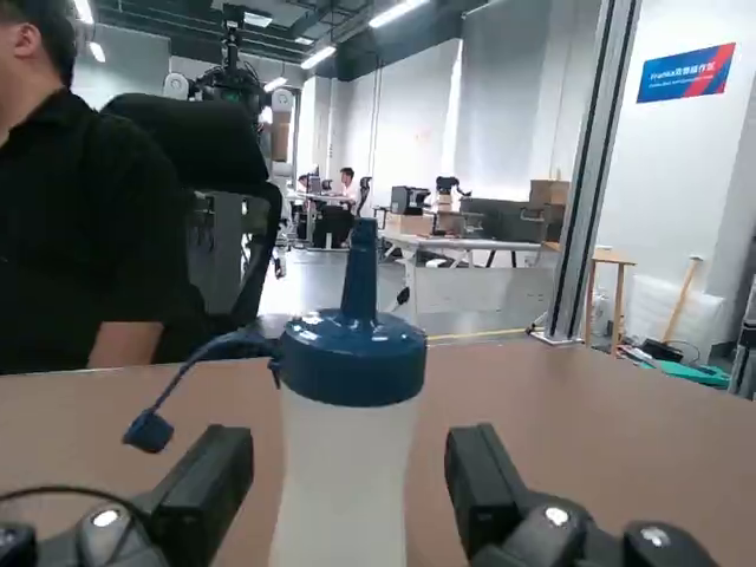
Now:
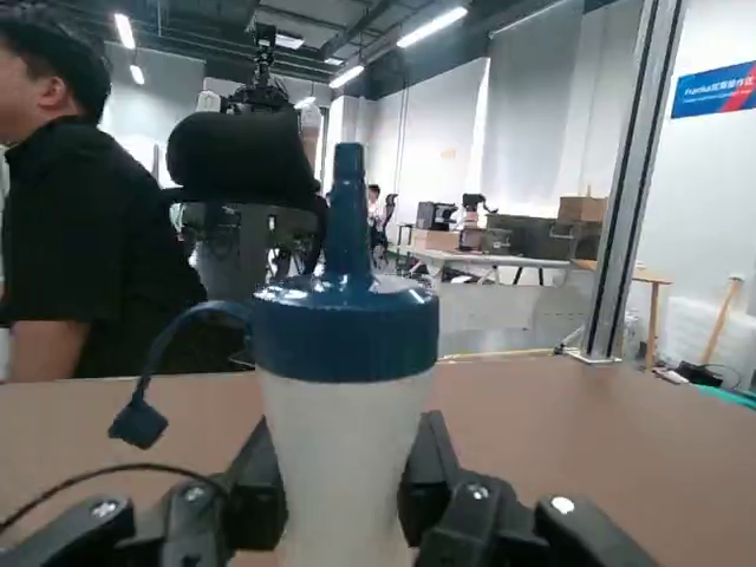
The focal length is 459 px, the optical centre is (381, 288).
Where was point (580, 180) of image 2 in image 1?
[551, 162]
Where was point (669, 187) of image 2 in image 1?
[635, 170]
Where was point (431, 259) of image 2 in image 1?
[406, 243]
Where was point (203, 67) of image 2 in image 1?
[168, 45]
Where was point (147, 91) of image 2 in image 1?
[108, 70]
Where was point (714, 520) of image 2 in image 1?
[654, 485]
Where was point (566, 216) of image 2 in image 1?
[537, 199]
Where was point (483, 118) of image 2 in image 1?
[457, 100]
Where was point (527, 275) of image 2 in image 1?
[500, 257]
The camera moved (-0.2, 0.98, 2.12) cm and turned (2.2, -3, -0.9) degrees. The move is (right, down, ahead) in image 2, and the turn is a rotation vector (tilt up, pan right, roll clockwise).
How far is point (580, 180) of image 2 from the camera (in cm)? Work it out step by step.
In image 1: (551, 162)
Lens distortion: small
Without the rotation = (551, 162) rotated by (-2.2, 3, 0.9) degrees = (579, 181)
Disparity in x = 579 - 580 = -1 px, too small to triangulate
Depth ~ 406.4 cm
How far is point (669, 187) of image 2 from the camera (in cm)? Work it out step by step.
In image 1: (635, 170)
Lens distortion: small
Without the rotation = (635, 170) rotated by (-2.2, 3, 0.9) degrees = (667, 190)
Disparity in y = 190 - 187 = 3 px, too small to triangulate
Depth ~ 329.1 cm
